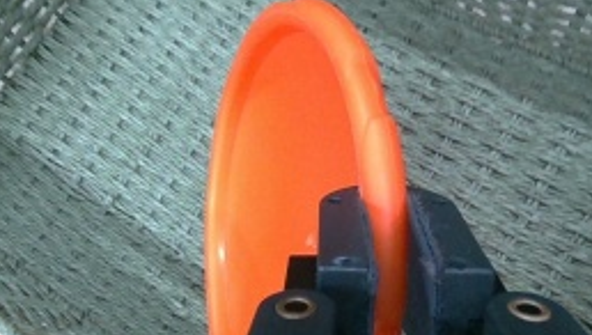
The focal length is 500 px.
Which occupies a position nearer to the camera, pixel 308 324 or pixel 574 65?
pixel 308 324

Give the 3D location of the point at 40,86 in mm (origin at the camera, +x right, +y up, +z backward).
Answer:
(-165, 52, -337)

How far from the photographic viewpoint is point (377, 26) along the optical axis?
289 millimetres

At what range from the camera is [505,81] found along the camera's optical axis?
26.1cm

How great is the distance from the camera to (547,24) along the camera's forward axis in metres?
0.24

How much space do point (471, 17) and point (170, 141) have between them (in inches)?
7.27

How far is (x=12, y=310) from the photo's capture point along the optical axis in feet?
0.76

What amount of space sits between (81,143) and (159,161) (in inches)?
2.17

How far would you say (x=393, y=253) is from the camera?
8.8 cm

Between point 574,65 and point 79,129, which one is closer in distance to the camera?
point 574,65

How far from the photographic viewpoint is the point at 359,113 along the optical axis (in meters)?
0.10

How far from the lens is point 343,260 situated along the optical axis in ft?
0.25

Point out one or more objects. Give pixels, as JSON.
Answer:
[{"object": "orange plate", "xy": [290, 200]}]

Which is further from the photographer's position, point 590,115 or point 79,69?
point 79,69

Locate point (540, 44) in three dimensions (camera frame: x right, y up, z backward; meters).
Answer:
(0.129, 0.065, -0.256)

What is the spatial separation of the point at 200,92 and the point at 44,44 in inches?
4.73

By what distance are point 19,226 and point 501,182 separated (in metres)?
0.28

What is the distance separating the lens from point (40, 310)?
25.0cm
